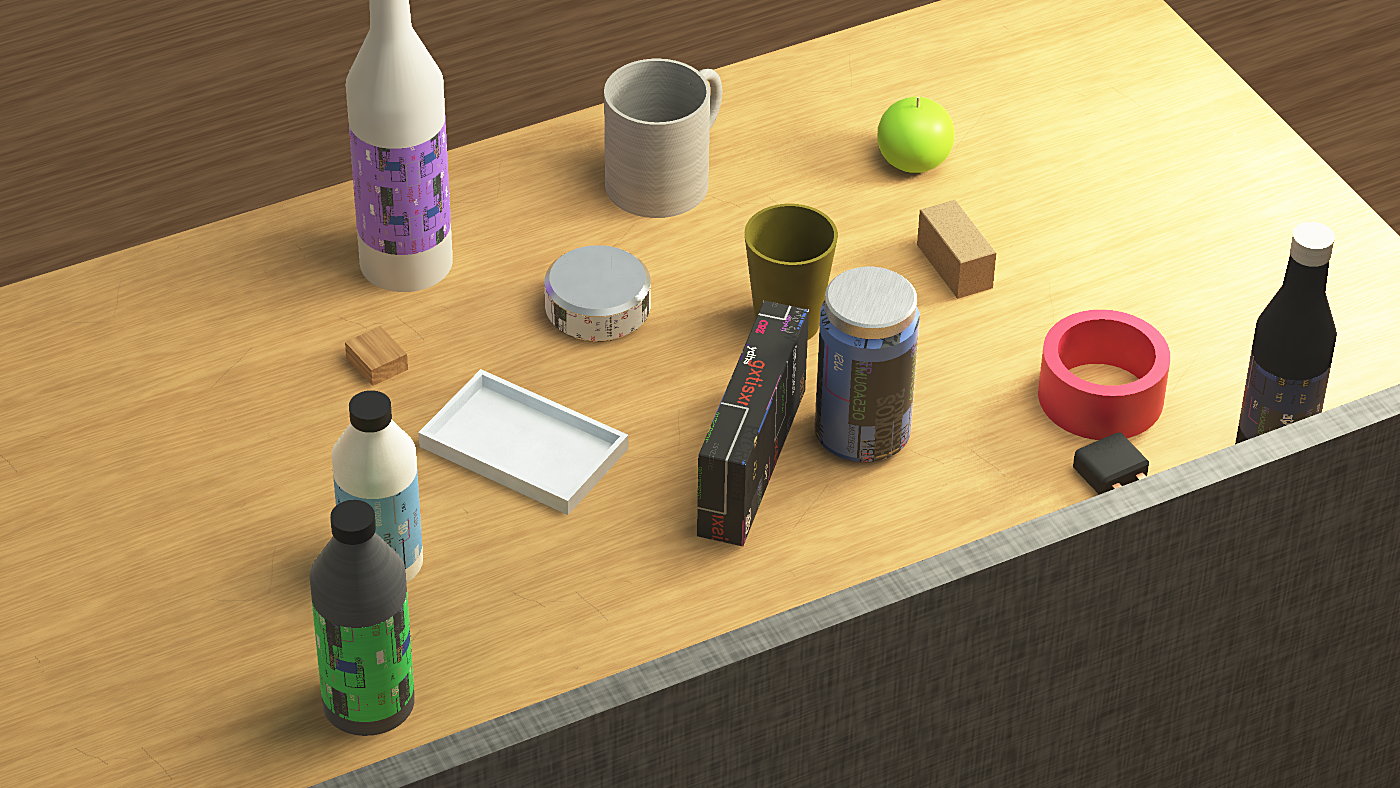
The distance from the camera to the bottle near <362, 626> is 2.26 m.
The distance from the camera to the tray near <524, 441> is 2.55 m.
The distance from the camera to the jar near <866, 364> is 2.46 m.
